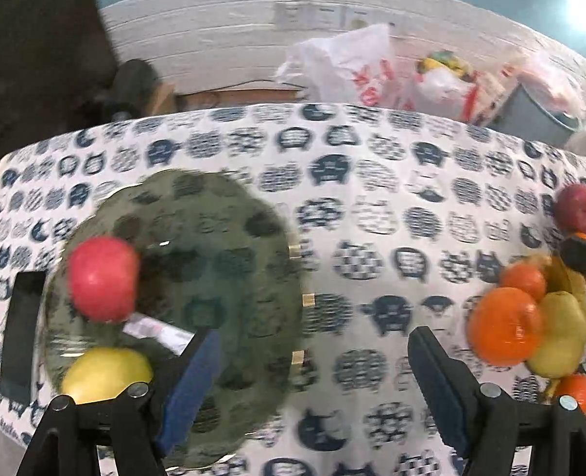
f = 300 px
- viewer distance to the surface at <278, 195>: 11.0 in
- the surface at <117, 375> depth estimate: 6.7 in
- the surface at <169, 327> camera depth: 9.4 in
- farther from camera (the surface at <434, 14> vs the surface at <526, 458>): the surface at <434, 14>
- d(the surface at <169, 327>, the surface at <526, 458>): 13.8 in
